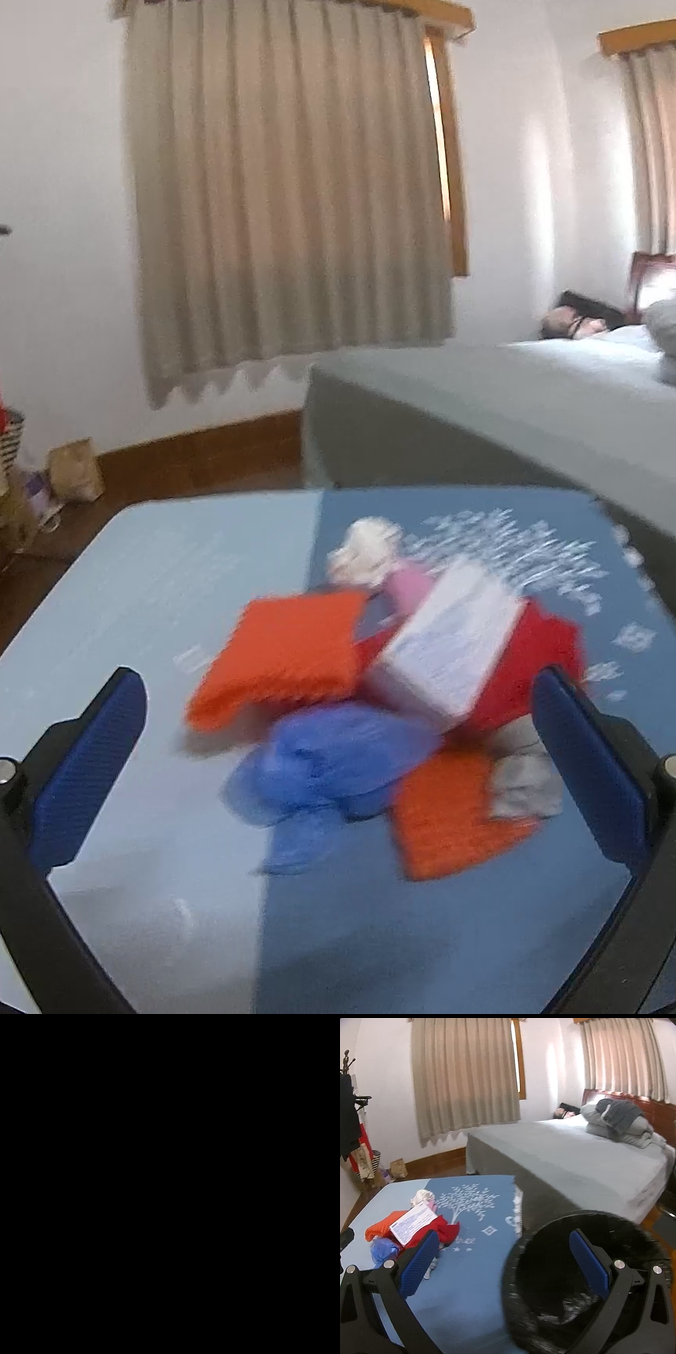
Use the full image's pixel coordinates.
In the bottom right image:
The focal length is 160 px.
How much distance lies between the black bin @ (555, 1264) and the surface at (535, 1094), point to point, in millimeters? 2748 mm
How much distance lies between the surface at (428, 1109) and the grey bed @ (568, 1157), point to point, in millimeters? 1866 mm
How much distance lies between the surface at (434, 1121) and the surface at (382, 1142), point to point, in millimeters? 824 mm
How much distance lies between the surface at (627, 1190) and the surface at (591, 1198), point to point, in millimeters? 186 mm
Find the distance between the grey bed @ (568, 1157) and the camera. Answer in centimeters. 80.6 cm
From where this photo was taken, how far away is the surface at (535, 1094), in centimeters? 239.7 cm
